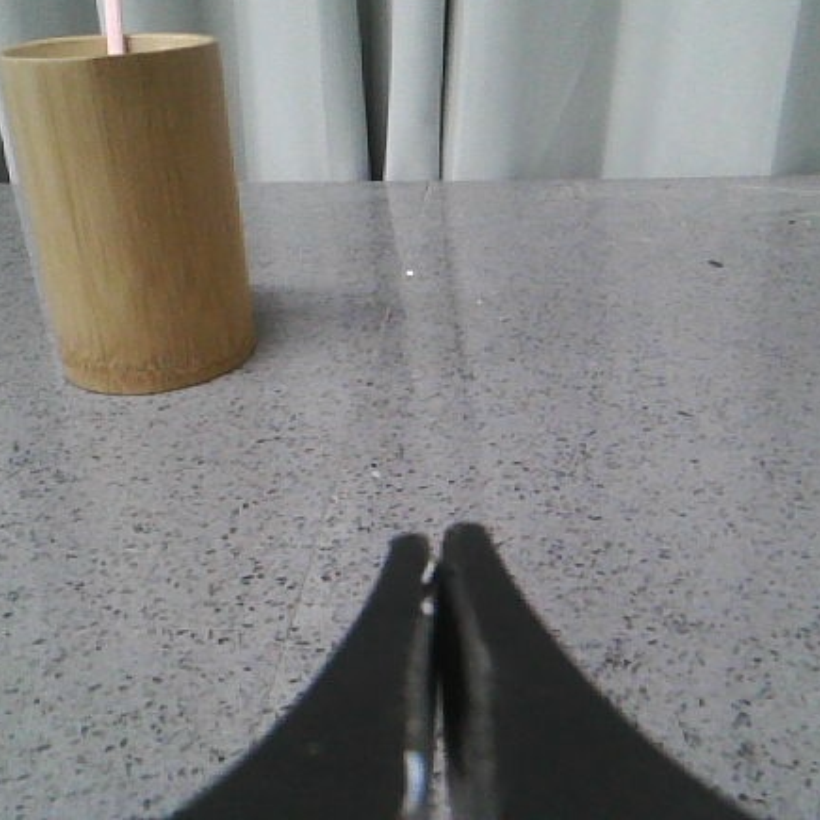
The pale pink chopstick is at a depth of 14.8 inches.
The tan bamboo holder is at a depth of 12.8 inches.
The tan bamboo holder has a width of 2.9 inches.
The actual length of the tan bamboo holder is close to 4.9 inches.
